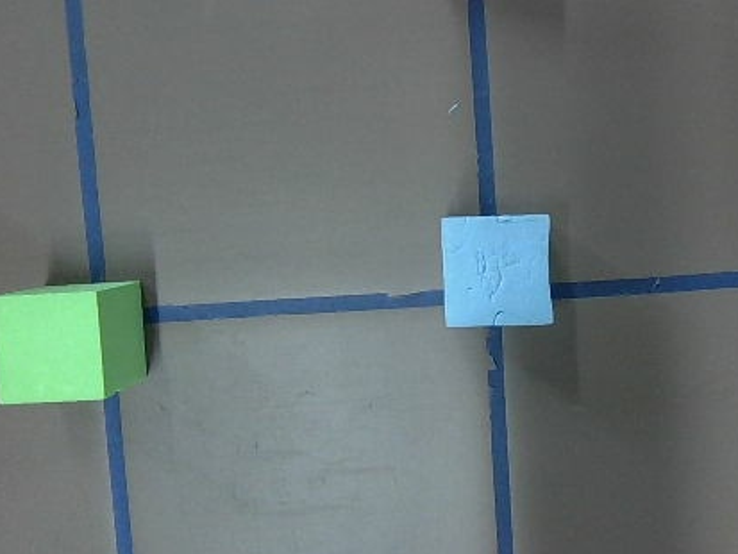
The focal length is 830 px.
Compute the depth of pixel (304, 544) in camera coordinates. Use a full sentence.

The depth of pixel (304, 544) is 0.52 meters.

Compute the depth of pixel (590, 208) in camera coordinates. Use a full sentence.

The depth of pixel (590, 208) is 0.49 meters.

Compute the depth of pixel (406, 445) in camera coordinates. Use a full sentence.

The depth of pixel (406, 445) is 0.51 meters.

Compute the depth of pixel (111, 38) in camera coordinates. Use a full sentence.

The depth of pixel (111, 38) is 0.51 meters.

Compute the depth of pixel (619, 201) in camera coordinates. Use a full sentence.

The depth of pixel (619, 201) is 0.49 meters.

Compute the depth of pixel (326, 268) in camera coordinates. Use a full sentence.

The depth of pixel (326, 268) is 0.51 meters.

